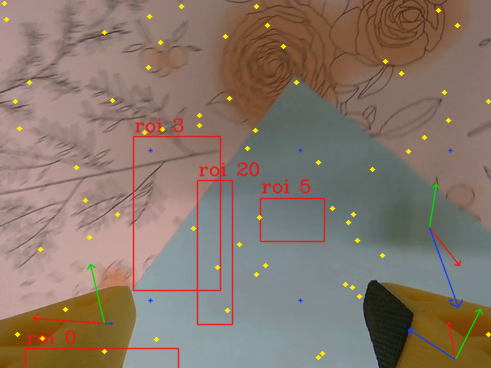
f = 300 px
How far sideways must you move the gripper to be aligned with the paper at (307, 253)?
My estimate is 2.2 centimetres to the right.
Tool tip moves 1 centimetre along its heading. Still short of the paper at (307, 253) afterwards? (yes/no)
Yes.
